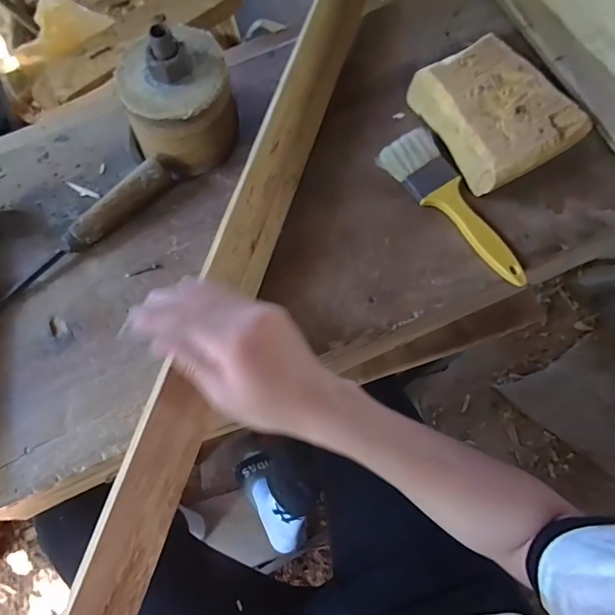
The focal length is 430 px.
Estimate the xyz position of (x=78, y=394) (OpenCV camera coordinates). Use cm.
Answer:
(-20.9, 8.0, 35.4)

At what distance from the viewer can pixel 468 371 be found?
44.33 inches

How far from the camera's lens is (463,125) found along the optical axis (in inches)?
16.81

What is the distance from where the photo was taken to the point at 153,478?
11.91 inches

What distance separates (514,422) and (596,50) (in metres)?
0.85

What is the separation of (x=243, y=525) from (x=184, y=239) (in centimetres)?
76.3

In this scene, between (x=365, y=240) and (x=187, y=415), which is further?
(x=365, y=240)

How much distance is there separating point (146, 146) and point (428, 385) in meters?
0.91

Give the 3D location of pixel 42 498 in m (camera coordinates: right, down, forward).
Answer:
(-0.279, 0.201, 0.390)

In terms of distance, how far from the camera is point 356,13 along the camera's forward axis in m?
0.52

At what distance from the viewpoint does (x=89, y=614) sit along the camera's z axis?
259 millimetres

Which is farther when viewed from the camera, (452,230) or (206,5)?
(206,5)

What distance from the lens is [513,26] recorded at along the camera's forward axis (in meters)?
0.52

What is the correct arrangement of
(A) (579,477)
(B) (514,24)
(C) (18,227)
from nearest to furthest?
(C) (18,227), (B) (514,24), (A) (579,477)

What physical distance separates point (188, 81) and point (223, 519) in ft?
2.90

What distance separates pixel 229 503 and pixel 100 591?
75.5 centimetres

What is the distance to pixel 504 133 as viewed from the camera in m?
0.42

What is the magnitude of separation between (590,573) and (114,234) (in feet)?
1.56

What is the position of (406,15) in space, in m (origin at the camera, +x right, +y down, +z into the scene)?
(0.100, -0.308, 0.531)

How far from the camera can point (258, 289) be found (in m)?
0.39

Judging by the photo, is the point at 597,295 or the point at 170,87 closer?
the point at 170,87

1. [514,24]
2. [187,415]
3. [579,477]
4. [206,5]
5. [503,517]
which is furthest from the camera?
[579,477]

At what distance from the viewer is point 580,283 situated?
1199mm
